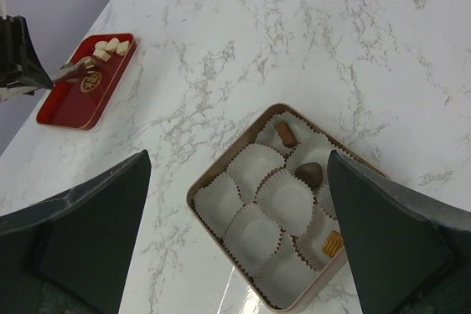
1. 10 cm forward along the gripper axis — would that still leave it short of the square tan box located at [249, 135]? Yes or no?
Yes
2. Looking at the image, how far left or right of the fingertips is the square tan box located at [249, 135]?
0.014 m right
